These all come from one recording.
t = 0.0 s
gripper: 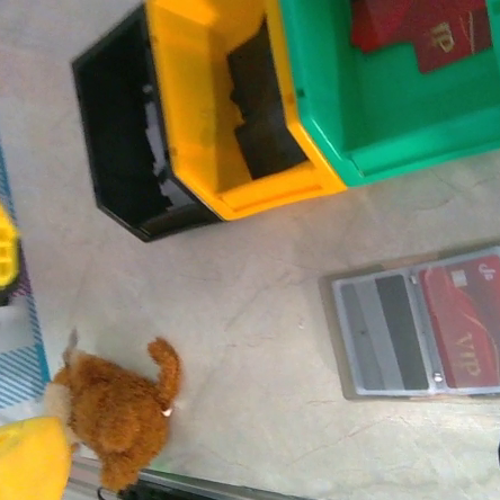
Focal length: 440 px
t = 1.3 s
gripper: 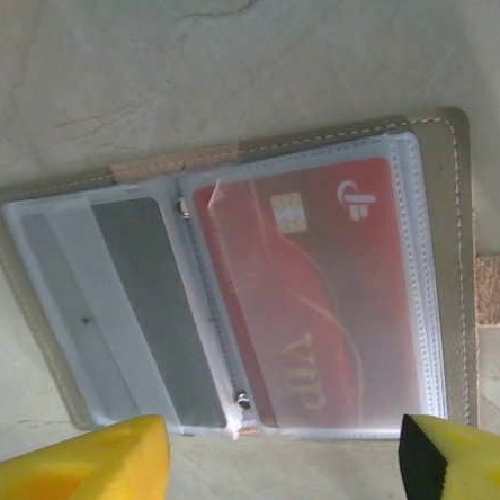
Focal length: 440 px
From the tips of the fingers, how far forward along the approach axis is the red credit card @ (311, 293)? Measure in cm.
4.5 cm.
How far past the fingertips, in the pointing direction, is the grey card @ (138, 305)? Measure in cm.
5.8 cm.
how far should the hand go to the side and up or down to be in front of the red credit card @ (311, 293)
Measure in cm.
Right: 0.8 cm, then up: 1.0 cm.
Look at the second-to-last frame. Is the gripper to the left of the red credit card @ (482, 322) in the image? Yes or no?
Yes.
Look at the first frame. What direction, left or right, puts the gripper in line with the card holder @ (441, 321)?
Right.
